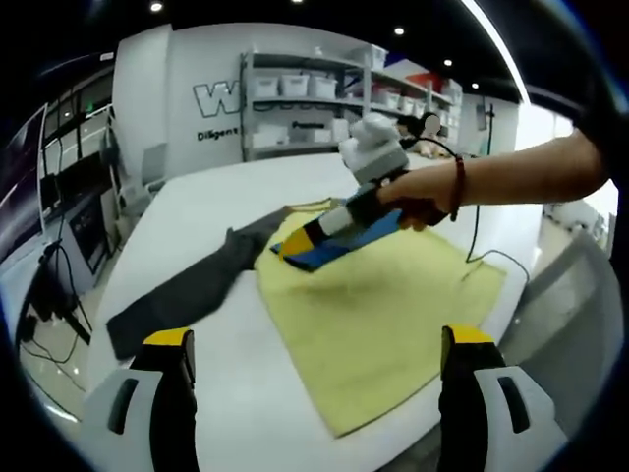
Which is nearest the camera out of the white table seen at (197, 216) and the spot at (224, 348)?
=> the spot at (224, 348)
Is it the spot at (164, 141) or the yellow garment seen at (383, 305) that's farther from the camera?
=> the spot at (164, 141)
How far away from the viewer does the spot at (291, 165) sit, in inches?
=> 36.3 inches
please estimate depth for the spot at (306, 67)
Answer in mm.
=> 2142 millimetres
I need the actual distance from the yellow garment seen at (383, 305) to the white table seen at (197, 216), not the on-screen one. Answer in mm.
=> 460 millimetres
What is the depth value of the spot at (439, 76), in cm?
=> 337.7 centimetres
